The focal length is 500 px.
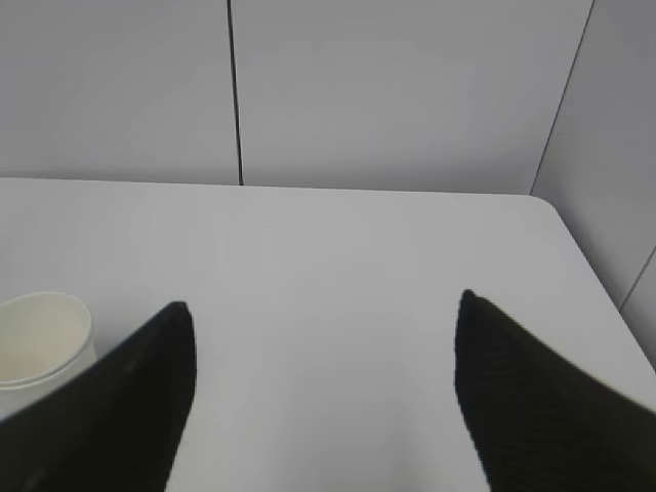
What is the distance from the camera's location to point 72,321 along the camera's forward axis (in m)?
0.339

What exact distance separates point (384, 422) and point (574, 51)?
46.0 centimetres

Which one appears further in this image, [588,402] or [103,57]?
[103,57]

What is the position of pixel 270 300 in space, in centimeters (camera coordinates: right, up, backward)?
(-5.6, -6.8, -46.4)

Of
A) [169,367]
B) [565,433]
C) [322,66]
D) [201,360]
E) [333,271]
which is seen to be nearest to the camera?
[565,433]

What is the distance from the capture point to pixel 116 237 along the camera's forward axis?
0.523m

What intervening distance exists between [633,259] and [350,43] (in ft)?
1.184

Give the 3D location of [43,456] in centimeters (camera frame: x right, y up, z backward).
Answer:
(-3.5, -2.8, -6.2)

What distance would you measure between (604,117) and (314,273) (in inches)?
13.60

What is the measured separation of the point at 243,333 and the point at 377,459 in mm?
152

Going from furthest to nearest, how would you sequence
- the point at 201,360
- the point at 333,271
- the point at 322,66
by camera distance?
1. the point at 322,66
2. the point at 333,271
3. the point at 201,360

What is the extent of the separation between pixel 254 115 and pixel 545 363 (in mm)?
541

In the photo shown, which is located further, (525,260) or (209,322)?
(525,260)

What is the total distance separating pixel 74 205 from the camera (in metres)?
0.562

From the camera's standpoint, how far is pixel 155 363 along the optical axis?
93mm

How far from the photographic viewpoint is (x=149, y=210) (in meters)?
0.563

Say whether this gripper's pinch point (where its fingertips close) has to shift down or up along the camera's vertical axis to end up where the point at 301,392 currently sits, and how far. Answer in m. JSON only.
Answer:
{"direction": "down", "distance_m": 0.102}

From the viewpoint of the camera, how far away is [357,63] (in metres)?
0.561

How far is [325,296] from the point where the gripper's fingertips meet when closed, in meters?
0.352

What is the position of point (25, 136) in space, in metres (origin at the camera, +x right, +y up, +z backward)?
(-0.353, 0.105, -0.588)

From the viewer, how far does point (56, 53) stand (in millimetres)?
534

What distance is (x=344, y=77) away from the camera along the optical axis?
570 mm

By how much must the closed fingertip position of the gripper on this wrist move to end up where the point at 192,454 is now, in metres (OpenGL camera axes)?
(-0.093, -0.130, -0.225)

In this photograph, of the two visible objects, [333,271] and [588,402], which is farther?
[333,271]

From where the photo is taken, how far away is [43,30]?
52.0 cm

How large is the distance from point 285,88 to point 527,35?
273mm

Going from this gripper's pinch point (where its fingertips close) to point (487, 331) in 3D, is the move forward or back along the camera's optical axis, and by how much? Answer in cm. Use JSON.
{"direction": "back", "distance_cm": 2.0}
